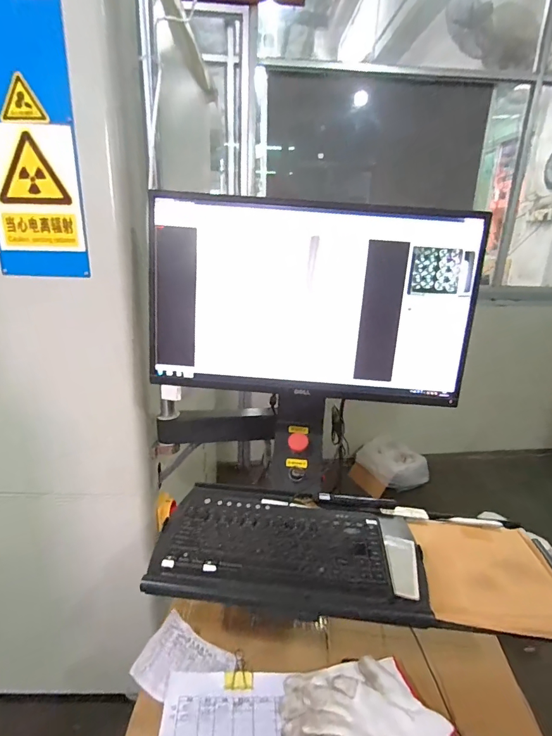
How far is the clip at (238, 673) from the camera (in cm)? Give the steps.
Edges: (238, 650), (238, 691)
True size ~ 6.4 cm
Size in pixels = 691 - 650 = 41 px
Focal length ~ 390 px
Depth = focal length * true size / size in pixels = 390 * 6.4 / 41 = 60.9 cm
